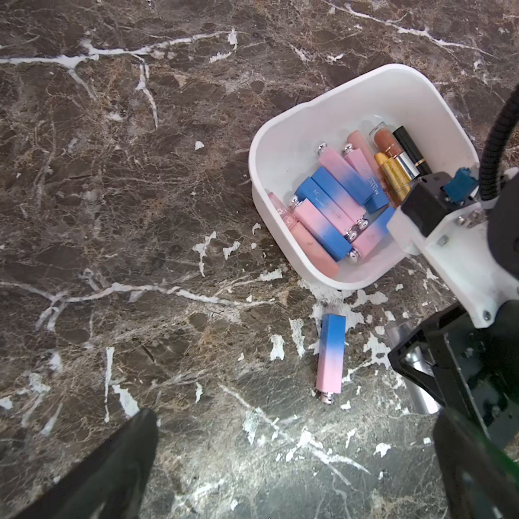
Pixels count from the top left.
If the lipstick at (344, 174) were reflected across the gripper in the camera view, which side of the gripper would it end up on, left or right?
left
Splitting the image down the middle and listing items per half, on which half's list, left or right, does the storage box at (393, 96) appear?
right
